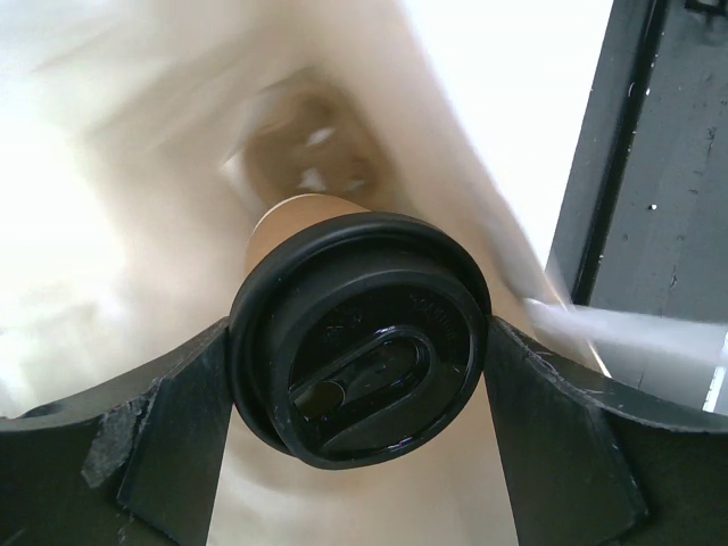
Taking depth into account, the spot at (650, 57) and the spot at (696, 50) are 3 cm apart.
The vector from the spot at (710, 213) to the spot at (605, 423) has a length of 38 cm.
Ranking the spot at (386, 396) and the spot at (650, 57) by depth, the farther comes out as the spot at (650, 57).
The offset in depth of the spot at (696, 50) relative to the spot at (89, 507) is 27 cm.
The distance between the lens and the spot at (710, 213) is 36 cm.
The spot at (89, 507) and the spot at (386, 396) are 8 cm apart.
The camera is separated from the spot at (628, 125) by 35 cm.
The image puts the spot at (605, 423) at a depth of 7 cm.
